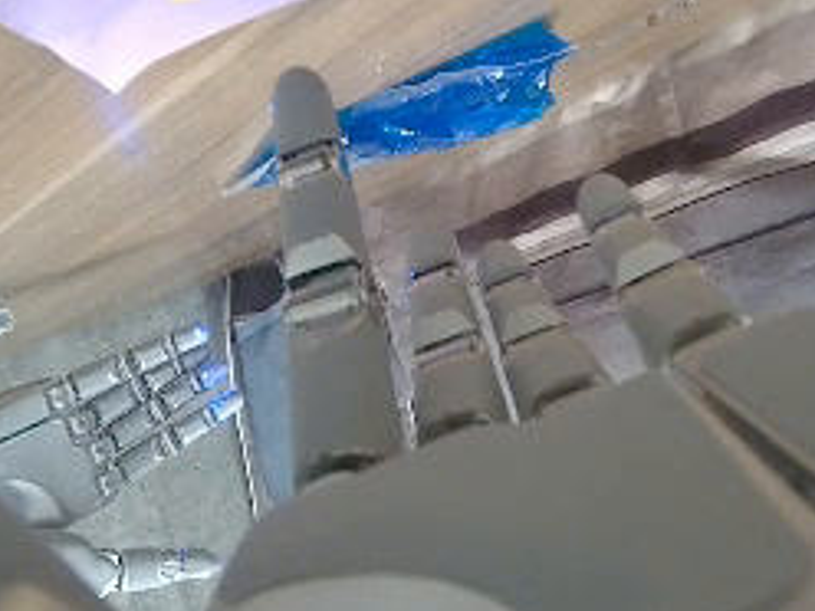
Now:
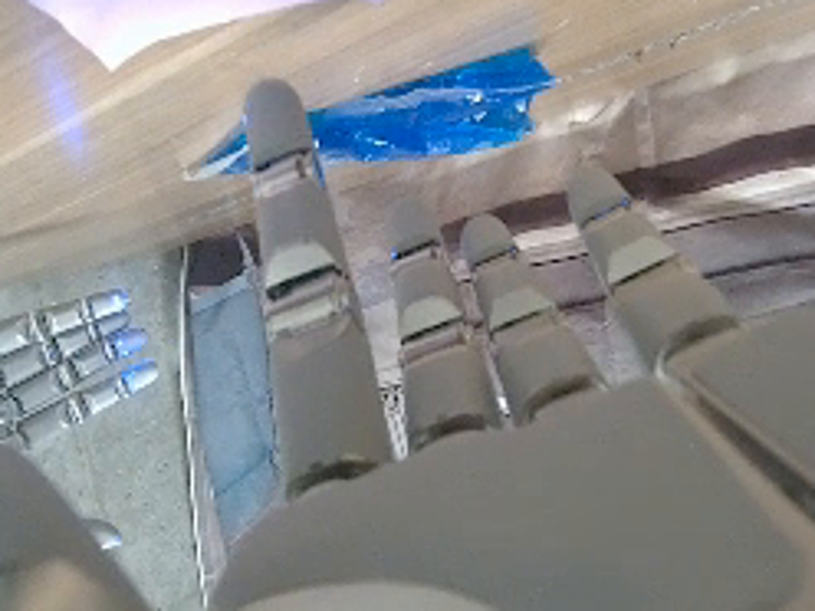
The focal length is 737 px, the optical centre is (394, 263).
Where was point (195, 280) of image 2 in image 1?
[239, 309]
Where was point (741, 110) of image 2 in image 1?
[763, 67]
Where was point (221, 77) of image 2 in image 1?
[251, 76]
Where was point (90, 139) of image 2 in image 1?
[135, 155]
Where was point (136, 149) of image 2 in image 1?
[177, 164]
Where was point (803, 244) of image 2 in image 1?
out of view
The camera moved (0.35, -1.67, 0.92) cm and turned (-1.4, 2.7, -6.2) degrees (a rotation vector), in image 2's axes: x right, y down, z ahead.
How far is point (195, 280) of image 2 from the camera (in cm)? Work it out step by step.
Match in image 1: (239, 309)
Lens distortion: small
Corrected for the turn = (239, 309) rotated by (1.4, -2.7, 6.2) degrees = (199, 272)
Parallax in y = 272 − 280 = -8 px, too small to triangulate
Estimated depth ≈ 119.8 cm
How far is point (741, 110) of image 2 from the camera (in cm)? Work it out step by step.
Match in image 1: (763, 67)
Lens distortion: small, but non-square pixels can throw off triangulation
Estimated depth ≈ 70.1 cm
